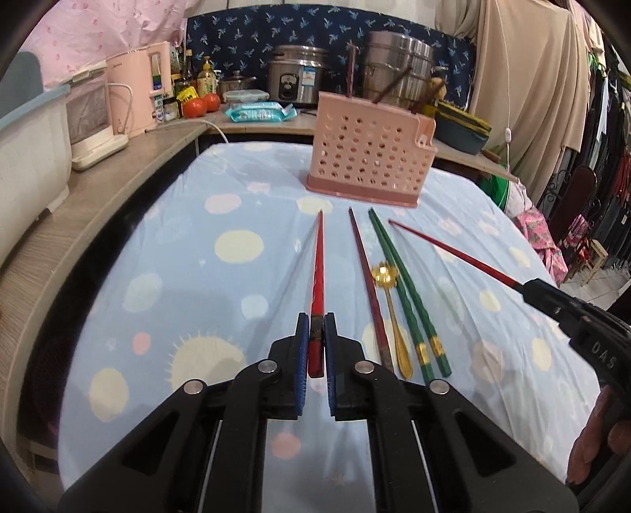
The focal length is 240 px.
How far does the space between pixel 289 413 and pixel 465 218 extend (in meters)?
0.431

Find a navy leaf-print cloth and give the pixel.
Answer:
[316, 32]

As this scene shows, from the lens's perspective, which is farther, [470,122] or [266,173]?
[470,122]

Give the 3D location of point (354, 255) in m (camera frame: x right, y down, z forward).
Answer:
(0.042, -0.001, 0.262)

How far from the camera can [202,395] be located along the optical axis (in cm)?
6.0

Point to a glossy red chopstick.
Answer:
(317, 276)

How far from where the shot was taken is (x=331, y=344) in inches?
3.78

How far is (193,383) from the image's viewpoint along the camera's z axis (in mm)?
64

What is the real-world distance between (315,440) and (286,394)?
100mm

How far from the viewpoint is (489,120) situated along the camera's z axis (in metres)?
0.866

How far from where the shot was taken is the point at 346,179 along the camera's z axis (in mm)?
340

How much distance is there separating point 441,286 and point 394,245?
76mm

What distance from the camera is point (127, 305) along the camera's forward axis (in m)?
0.174

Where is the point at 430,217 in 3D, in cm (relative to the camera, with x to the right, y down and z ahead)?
(18.3, -6.2, 35.7)

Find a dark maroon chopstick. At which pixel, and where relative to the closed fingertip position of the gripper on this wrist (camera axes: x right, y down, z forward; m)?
(370, 289), offset (0.052, -0.003, 0.095)

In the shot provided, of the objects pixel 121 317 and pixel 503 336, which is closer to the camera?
pixel 121 317

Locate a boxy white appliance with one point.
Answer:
(27, 158)

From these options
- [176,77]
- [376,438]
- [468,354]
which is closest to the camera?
[376,438]

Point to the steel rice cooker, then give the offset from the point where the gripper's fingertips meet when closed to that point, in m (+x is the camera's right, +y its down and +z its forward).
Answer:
(297, 77), offset (-0.065, -0.667, 0.560)

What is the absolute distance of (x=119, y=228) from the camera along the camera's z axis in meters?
0.250

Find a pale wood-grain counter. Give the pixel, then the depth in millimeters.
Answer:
(118, 189), 237 millimeters

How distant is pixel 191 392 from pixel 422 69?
97.7 cm

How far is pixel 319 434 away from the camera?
0.132 meters
